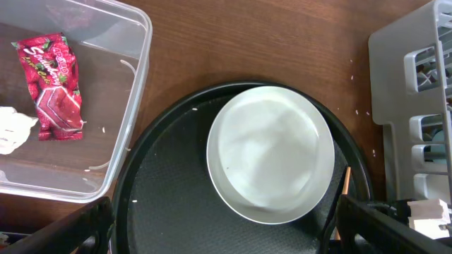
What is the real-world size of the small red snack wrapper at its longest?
Somewhere around 12.9 cm.
